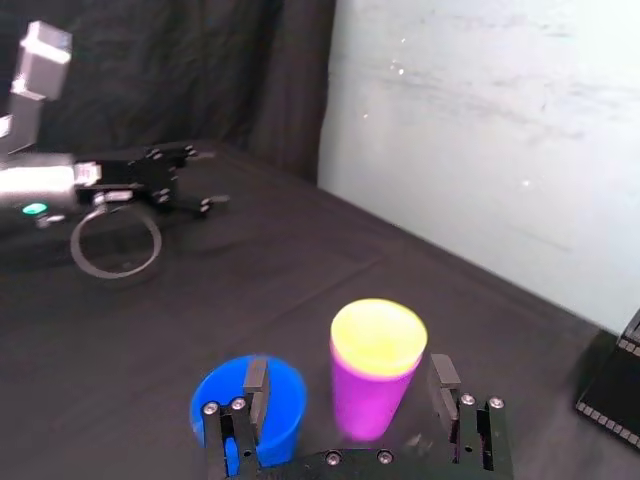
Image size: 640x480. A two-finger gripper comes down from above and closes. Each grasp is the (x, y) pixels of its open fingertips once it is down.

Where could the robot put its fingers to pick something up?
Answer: [[315, 347], [432, 375]]

